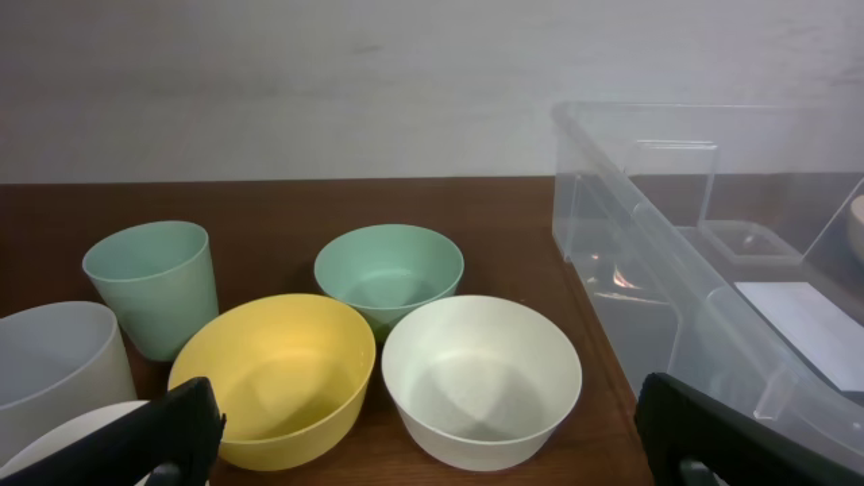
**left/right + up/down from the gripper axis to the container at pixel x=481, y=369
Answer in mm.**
Right 35 mm; down 148 mm

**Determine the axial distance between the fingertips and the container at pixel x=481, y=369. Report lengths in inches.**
About 6.9 in

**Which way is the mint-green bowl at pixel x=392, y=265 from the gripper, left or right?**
Left

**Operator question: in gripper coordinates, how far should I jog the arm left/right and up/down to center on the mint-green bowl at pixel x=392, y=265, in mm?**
Left 39 mm; down 129 mm

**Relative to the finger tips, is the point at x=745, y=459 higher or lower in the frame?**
Lower

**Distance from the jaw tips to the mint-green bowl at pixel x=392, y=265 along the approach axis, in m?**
About 0.294 m

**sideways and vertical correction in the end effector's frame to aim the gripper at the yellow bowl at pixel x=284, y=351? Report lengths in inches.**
Left 4.3 in; down 5.5 in

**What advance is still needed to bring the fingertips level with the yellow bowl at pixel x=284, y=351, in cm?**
About 18.3 cm

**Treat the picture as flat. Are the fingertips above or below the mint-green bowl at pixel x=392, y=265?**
Below

